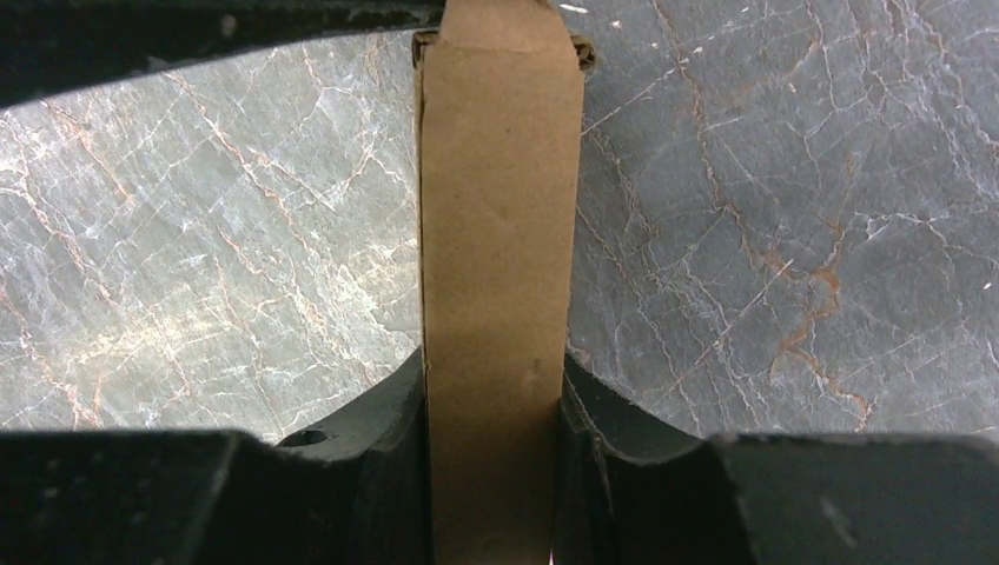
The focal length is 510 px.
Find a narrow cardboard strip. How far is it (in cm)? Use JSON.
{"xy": [497, 67], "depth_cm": 7.0}
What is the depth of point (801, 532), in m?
0.03
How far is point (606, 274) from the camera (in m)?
0.17
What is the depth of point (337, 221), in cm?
18.0
